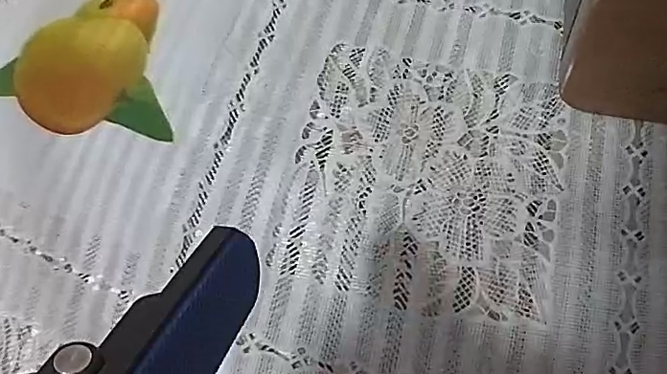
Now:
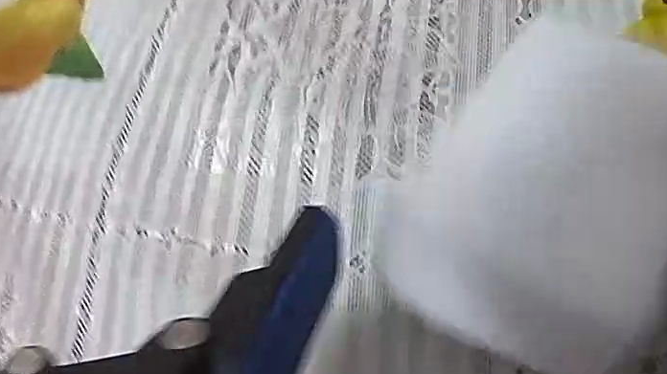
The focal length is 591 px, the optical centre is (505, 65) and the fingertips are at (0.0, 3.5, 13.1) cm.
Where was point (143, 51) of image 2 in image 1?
[219, 116]
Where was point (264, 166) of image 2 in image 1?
[354, 283]
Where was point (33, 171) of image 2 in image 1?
[89, 235]
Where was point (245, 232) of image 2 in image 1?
[331, 350]
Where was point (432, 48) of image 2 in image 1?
[540, 171]
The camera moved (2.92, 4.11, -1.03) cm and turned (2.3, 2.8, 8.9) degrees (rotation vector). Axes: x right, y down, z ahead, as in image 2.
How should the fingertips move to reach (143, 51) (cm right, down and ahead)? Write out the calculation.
In image 1: (219, 116)
Lens distortion: too large to triangulate
Estimated depth ≈ 17.0 cm
Right of the camera ≈ -12.1 cm
Down from the camera ≈ -0.5 cm
Offset = (right, down, depth) − fingertips = (-12.1, -0.5, 17.0) − (0.0, 3.5, 13.1) = (-12.1, -4.0, 3.9) cm
Between the fingers? no
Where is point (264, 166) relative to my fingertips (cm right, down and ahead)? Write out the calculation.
In image 1: (354, 283)
Lens distortion: large, but it has little effect on this depth
With the camera's turn undone = (354, 283) rotated by (-2.3, -2.8, -8.9) degrees = (359, 337)
Shift in y = 337 − 166 = 171 px
Pixels from centre = 337 − 65 = 272 px
Depth = (focal length × move down − pixels from centre × move ahead) / shift = (591 × 4.11 − 272 × (-1.03)) / 171 = (2429.01 − (-280.16)) / 171 = 2709.17 / 171 = 15.8 cm
Right of the camera ≈ -6.9 cm
Down from the camera ≈ 2.9 cm
Offset = (right, down, depth) − fingertips = (-6.9, 2.9, 15.8) − (0.0, 3.5, 13.1) = (-6.9, -0.6, 2.7) cm
Between the fingers? no
